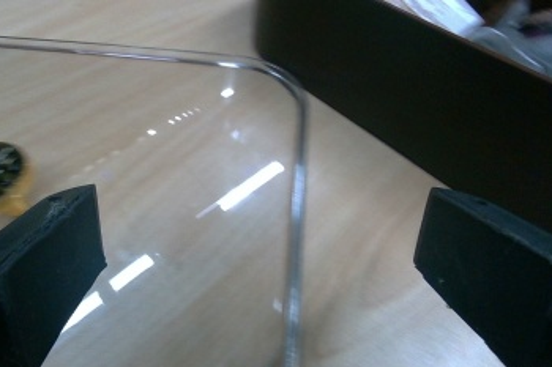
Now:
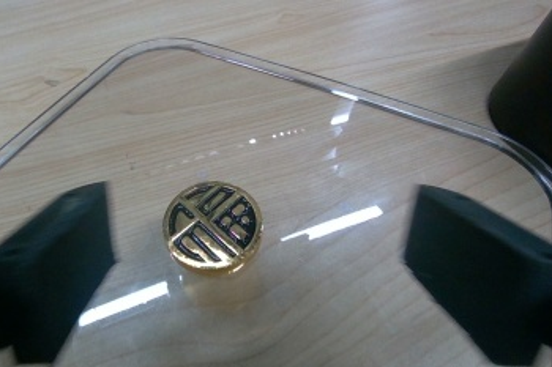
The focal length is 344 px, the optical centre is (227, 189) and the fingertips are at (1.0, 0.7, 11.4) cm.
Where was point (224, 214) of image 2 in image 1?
out of view
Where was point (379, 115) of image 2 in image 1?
[162, 67]
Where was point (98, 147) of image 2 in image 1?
out of view
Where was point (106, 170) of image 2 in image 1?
out of view
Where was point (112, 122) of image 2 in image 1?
out of view
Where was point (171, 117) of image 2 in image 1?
out of view
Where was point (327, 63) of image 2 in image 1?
[120, 33]
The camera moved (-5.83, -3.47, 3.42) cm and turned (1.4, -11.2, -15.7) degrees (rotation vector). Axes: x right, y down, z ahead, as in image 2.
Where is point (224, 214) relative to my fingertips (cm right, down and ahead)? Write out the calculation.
Same point in image 1: out of view, so can't triangulate
Depth by eye ≈ 11.5 cm
Right of the camera = (x - centre x) · depth / focal length = (224 - 227) · 11.5 / 344 = -0.1 cm
Down from the camera = (y - centre y) · depth / focal length = (214 - 189) · 11.5 / 344 = 0.8 cm
From the fingertips = (right, down, depth) - fingertips = (-0.1, 0.8, 11.5) - (1.0, 0.7, 11.4) = (-1.1, 0.1, 0.1) cm
If I closed now, would that point be between the fingertips? yes
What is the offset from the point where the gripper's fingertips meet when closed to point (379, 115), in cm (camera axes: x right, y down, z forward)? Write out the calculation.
Same point in image 1: (162, 67)
Lens distortion: small
With the camera's turn undone = (162, 67) rotated by (-1.4, 11.2, 15.7) degrees = (263, 74)
Shift in x = 263 - 379 = -116 px
Pixels from centre = 263 - 227 = 36 px
Depth = (focal length · move right - pixels from centre · move ahead) / shift = (344 · (-5.83) - 36 · 3.42) / (-116) = (-2005.52 - 123.12) / (-116) = -2128.64 / (-116) = 18.4 cm
Right of the camera = (x - centre x) · depth / focal length = (379 - 227) · 18.4 / 344 = 8.1 cm
Down from the camera = (y - centre y) · depth / focal length = (115 - 189) · 18.4 / 344 = -4.0 cm
From the fingertips = (right, down, depth) - fingertips = (8.1, -4.0, 18.4) - (1.0, 0.7, 11.4) = (7.1, -4.7, 7.0) cm
If I closed now, would that point be between the fingertips? no
